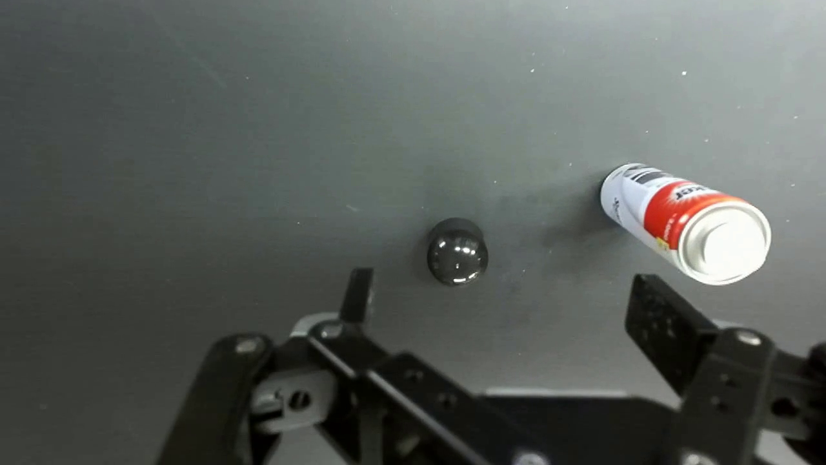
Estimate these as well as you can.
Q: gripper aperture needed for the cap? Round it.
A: 5 cm
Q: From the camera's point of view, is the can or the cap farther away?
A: the cap
